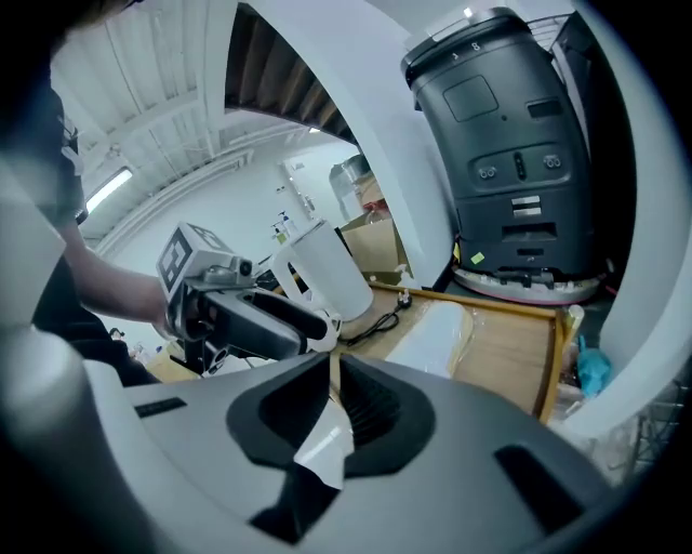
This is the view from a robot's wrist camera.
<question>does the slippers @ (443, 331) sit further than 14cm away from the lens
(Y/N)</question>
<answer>Y</answer>
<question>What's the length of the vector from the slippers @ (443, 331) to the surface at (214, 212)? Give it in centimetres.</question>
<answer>344cm</answer>
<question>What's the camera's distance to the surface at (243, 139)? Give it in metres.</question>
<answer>The depth is 1.89m.</answer>
